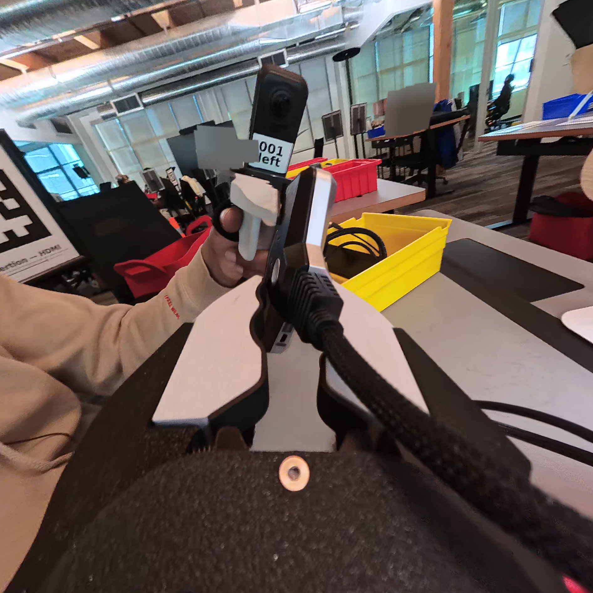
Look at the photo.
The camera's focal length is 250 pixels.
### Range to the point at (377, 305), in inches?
16.7 in.

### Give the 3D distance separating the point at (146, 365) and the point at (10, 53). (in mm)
5354 mm.

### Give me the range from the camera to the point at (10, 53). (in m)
3.005 m.

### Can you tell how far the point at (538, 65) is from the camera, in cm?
347.4 cm.

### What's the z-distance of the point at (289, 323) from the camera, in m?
0.107 m.

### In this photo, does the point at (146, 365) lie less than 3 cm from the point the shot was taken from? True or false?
False.

